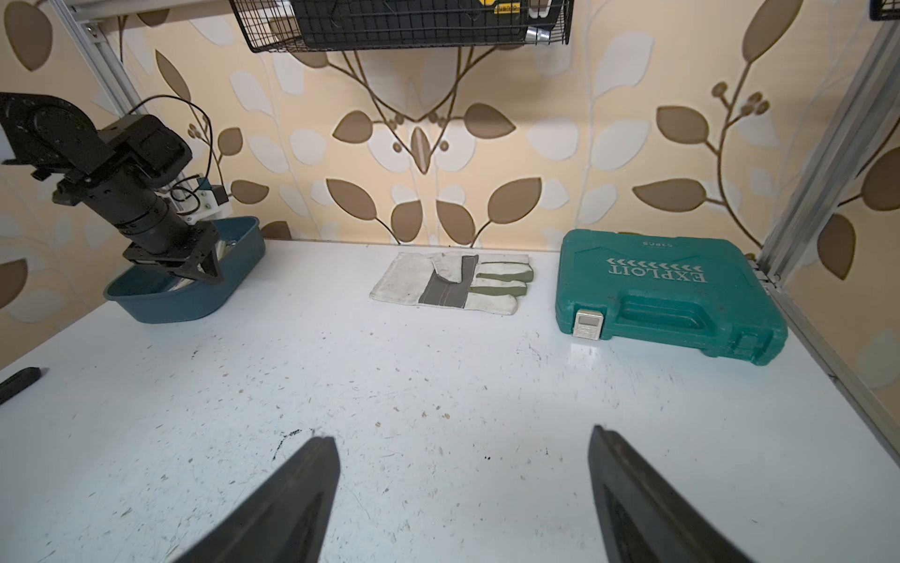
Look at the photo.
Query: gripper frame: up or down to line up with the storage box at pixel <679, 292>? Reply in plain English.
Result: Shift down.
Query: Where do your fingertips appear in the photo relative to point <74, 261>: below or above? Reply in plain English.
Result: In the photo, the fingertips are below point <74, 261>.
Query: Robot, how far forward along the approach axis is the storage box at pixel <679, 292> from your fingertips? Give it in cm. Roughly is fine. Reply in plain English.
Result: Close to 28 cm.
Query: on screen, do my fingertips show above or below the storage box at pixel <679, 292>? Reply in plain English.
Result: In the picture, the fingertips are below the storage box at pixel <679, 292>.
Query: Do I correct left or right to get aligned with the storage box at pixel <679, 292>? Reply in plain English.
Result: Easy: right.
